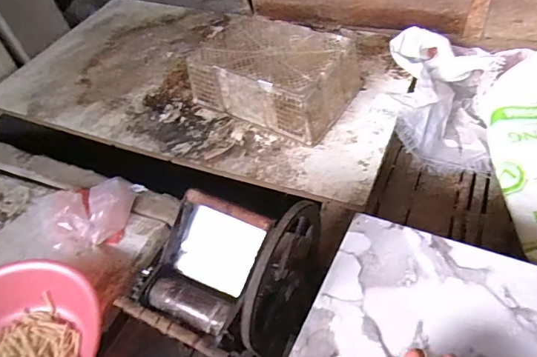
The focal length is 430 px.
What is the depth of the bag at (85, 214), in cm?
117.2
